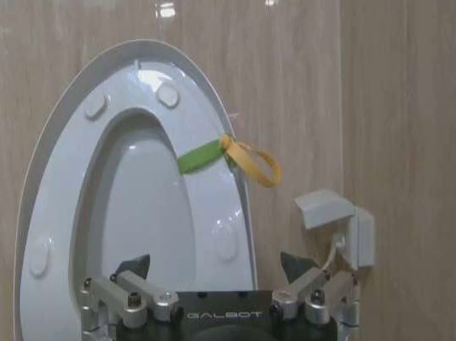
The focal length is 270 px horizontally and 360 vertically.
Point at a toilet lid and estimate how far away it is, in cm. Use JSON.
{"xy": [107, 200], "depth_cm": 49.6}
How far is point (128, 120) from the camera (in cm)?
48.5
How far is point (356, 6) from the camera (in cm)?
64.0
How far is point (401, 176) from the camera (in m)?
0.515
